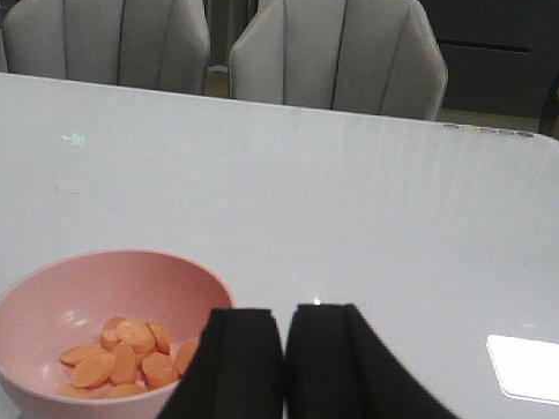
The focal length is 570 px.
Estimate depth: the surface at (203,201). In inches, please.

That's 22.9 in.

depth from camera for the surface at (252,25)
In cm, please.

I'd estimate 126.1 cm.

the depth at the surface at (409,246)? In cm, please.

The surface at (409,246) sits about 53.9 cm away.

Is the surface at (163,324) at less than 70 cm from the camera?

yep

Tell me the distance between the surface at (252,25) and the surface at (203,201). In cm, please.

About 78.9 cm, straight-line.

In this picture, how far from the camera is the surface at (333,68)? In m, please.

Around 1.331 m.

